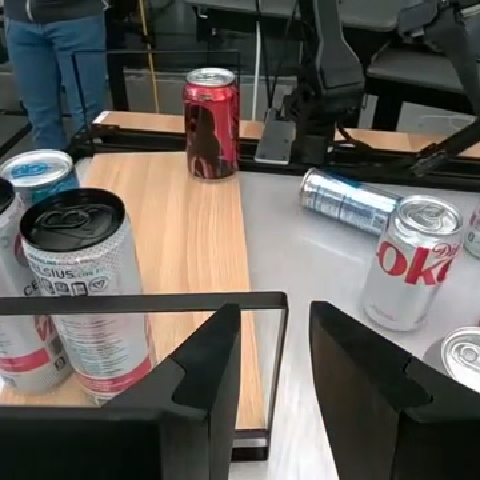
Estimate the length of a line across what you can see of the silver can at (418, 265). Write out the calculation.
True span ≈ 6.1 cm
Edge pixels: (378, 246), (445, 279)
Span in pixels = √((445 - 378)² + (279 - 246)²) = 75 px
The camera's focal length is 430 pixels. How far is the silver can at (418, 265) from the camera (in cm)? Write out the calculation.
Depth = focal length × true span / span in pixels = 430 × 6.1 / 75 = 35.0 cm
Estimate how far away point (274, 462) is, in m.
0.322
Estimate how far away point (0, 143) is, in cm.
249.9
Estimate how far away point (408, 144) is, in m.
0.694
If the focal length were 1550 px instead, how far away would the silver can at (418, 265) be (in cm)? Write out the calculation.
Depth = focal length × true span / span in pixels = 1550 × 6.1 / 75 = 126.1 cm
